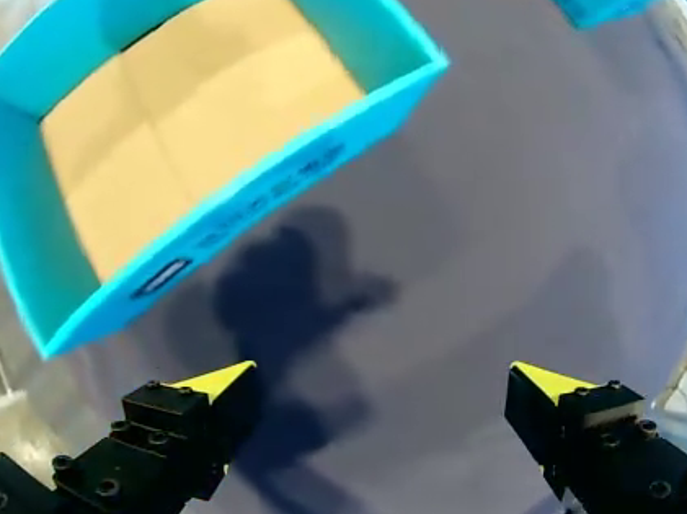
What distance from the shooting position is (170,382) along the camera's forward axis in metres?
0.320

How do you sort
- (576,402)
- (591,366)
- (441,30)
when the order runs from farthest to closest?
(591,366) > (441,30) > (576,402)

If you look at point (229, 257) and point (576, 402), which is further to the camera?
point (229, 257)

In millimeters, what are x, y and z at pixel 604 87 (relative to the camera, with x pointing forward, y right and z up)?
(390, 417, 275)

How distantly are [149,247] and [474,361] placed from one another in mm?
339

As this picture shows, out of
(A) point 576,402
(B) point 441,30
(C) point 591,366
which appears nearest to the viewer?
(A) point 576,402

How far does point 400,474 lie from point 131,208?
42.3 cm

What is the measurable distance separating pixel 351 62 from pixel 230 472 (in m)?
0.469

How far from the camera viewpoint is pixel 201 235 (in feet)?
0.759

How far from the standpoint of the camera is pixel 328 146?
23.7 centimetres

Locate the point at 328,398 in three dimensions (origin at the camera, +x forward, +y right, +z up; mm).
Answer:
(341, -18, -149)

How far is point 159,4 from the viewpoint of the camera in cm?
27.5

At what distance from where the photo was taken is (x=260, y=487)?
0.333 meters

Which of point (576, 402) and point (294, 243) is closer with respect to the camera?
point (576, 402)

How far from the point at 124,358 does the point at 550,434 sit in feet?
1.273

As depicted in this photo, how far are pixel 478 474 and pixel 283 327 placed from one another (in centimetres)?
31.9

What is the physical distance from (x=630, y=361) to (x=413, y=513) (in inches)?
16.12

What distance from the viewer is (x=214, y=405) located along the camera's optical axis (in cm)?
8.6

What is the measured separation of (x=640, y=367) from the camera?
0.400m

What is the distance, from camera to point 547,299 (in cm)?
37.1

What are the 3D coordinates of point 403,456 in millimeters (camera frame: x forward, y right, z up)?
(352, 64, -234)

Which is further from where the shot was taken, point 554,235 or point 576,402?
point 554,235

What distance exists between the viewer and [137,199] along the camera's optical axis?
0.313 m
